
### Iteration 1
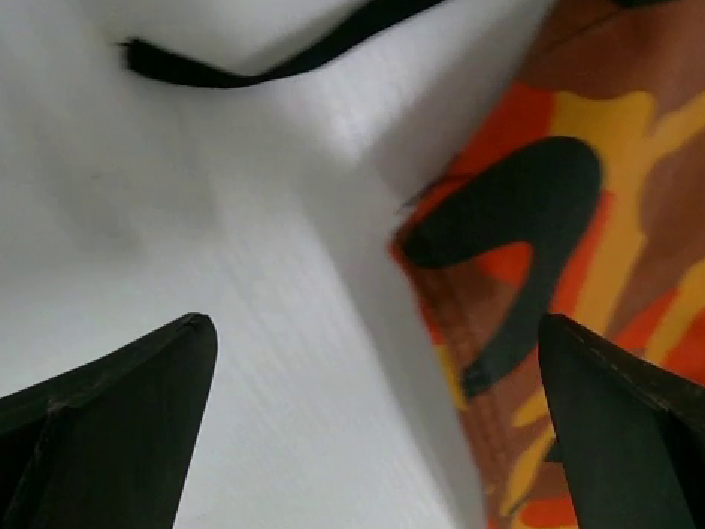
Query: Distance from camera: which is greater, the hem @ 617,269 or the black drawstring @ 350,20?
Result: The hem.

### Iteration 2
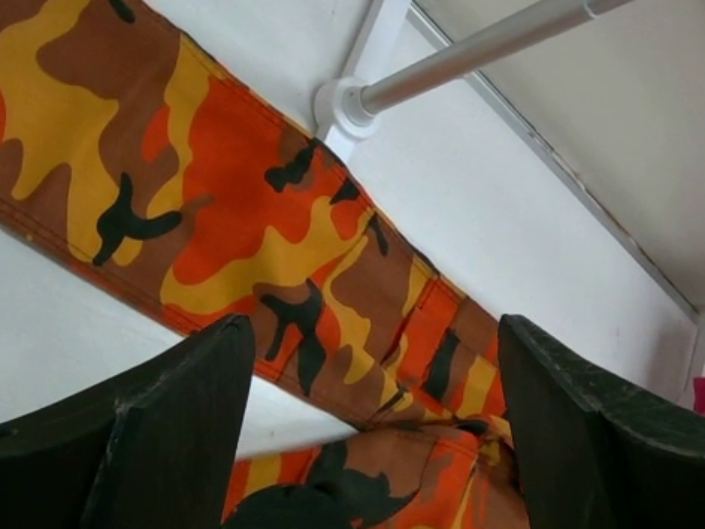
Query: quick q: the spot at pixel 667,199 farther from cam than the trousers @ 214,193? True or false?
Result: True.
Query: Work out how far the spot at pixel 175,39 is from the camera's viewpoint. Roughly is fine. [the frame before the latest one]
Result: 151 mm.
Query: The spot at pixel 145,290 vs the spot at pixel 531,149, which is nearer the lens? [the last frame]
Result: The spot at pixel 145,290.

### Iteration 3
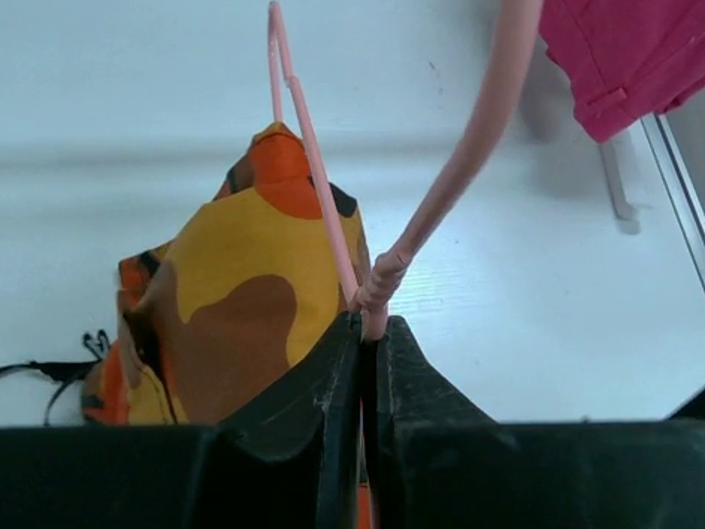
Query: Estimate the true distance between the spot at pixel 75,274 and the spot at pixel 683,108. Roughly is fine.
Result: 719 mm.
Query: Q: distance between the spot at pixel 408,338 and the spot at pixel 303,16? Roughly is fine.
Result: 577 mm.

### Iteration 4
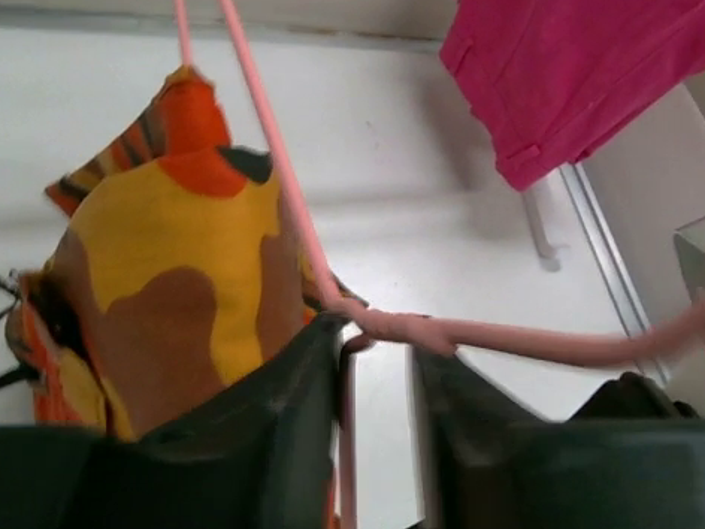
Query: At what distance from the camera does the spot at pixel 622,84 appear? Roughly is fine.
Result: 506 mm.
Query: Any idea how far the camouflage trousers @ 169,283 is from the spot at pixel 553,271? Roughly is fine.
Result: 556 mm.
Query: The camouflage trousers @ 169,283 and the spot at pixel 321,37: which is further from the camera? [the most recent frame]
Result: The spot at pixel 321,37.
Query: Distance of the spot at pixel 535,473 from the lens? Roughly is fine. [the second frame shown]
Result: 108 mm.
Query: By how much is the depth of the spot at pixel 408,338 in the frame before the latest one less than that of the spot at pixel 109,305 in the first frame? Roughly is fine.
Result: 53 mm.
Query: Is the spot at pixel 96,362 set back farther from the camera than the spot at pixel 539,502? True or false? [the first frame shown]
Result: False.
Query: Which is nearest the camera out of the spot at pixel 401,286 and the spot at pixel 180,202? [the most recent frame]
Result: The spot at pixel 180,202.
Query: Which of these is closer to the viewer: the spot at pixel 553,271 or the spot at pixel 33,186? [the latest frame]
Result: The spot at pixel 33,186.
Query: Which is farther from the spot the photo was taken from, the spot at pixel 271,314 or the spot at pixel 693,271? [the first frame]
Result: The spot at pixel 693,271.
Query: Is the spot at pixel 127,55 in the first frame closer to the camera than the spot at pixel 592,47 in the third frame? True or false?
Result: True.
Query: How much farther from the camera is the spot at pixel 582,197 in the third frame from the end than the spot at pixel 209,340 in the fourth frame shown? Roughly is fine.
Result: 510 mm.
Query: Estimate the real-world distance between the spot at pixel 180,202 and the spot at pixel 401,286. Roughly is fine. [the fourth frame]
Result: 403 mm.
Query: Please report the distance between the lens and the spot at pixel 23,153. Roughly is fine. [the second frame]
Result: 385 mm.
